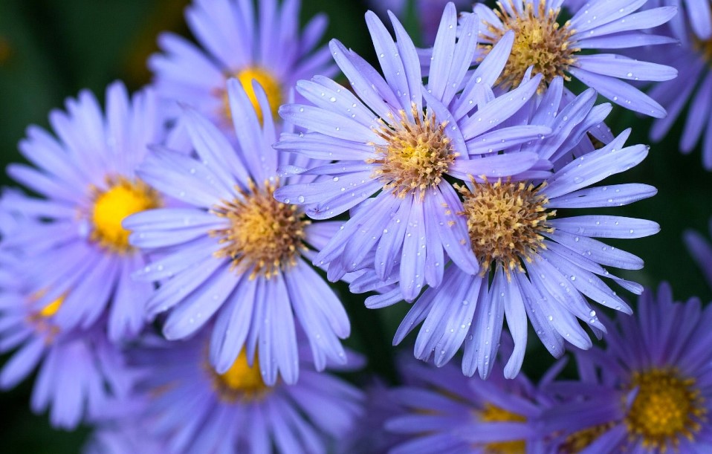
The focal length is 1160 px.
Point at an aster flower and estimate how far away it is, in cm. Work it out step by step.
Location: (238, 248)
Edge pixels: (189, 110), (287, 382)
Apparent span = √((287 - 189)² + (382 - 110)²) = 289 px
True span ≈ 3.4 cm
Depth = focal length × true span / apparent span = 1160 × 3.4 / 289 = 13.6 cm
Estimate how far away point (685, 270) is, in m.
0.157
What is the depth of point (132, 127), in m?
0.154
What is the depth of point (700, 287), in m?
0.157
